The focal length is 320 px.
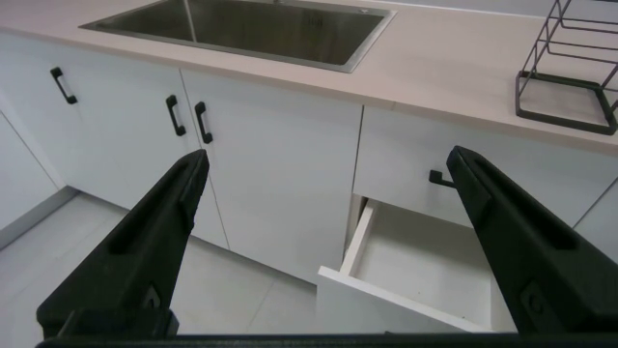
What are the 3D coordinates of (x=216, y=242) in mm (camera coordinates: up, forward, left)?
(-200, 991, 288)

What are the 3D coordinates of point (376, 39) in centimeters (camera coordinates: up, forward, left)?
(30.1, 67.3, -14.7)

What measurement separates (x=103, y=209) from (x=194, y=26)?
30.10 inches

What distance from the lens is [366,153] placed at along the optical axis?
0.569 m

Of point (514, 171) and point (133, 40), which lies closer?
point (514, 171)

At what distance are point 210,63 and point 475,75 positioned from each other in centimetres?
47.2

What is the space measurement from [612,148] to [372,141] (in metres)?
0.318

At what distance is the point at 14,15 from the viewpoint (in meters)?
0.803

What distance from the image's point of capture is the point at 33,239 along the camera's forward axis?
3.673 feet

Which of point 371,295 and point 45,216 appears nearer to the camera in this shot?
point 371,295

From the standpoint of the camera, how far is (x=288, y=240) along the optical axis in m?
0.833

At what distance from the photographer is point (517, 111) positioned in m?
0.444

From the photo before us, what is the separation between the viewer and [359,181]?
0.617m

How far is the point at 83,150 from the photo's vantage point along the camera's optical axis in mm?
961

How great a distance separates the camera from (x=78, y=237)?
1121 millimetres

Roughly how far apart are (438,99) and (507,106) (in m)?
0.099
